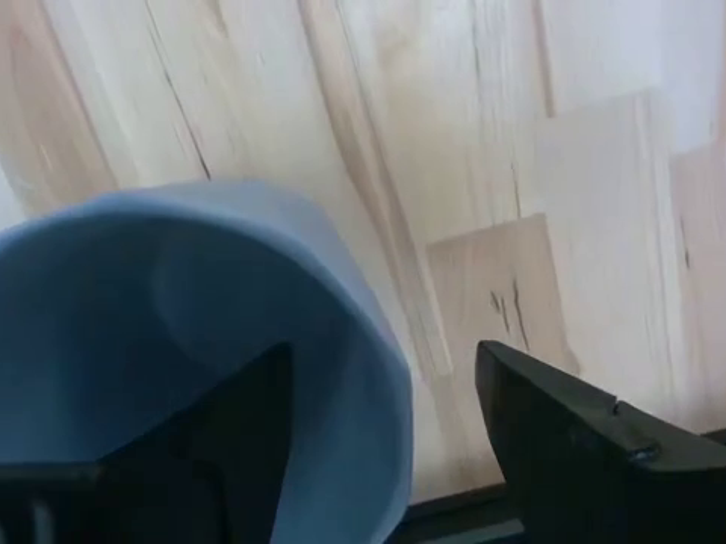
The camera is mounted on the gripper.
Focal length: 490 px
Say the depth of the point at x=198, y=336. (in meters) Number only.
0.157

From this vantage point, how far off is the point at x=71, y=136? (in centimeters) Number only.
15.9

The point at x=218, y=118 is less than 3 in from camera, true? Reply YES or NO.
NO

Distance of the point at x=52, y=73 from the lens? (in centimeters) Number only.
15.3

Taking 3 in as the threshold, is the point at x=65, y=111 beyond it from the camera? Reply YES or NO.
YES

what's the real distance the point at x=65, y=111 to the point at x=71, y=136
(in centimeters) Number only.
0.8

